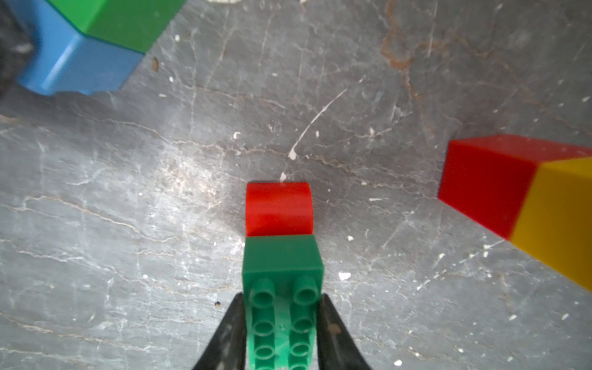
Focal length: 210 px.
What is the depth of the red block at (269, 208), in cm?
10.0
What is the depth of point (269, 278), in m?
0.083
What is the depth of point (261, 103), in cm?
9.3
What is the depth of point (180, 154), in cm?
9.8
